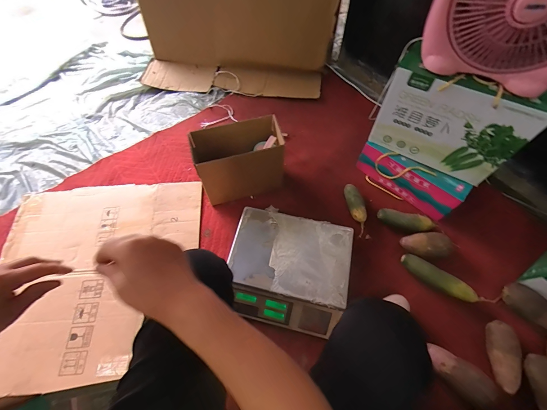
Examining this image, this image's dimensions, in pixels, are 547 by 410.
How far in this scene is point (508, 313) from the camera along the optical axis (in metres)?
0.732

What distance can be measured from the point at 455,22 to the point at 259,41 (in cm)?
87.6

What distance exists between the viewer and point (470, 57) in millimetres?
601

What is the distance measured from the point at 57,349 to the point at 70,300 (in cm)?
13.1

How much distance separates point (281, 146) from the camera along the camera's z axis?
76.9 cm

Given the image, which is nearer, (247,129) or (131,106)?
(247,129)

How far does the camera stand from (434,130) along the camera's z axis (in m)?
0.740

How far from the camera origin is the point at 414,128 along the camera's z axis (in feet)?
2.531

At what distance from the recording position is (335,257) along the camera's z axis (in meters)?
0.733

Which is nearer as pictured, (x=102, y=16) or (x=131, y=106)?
(x=131, y=106)

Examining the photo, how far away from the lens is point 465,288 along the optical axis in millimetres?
732

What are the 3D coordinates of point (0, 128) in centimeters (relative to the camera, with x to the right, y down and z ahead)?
(-125.4, -35.2, 120.8)

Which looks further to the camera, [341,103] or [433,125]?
[341,103]

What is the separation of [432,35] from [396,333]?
65.1cm

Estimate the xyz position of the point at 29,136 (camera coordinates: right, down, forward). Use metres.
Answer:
(-1.068, -0.301, 1.152)

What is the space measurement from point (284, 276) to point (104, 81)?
4.391 feet

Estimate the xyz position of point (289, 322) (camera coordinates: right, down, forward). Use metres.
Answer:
(0.044, 0.323, 0.725)

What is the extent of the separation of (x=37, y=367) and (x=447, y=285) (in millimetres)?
1143

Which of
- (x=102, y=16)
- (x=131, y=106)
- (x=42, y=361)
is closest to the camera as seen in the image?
(x=42, y=361)

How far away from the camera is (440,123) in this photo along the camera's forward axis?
71.9 centimetres

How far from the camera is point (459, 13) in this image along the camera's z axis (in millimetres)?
558

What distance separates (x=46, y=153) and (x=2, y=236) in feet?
1.222

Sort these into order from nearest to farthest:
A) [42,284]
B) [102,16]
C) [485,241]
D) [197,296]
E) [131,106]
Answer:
1. [197,296]
2. [42,284]
3. [485,241]
4. [131,106]
5. [102,16]
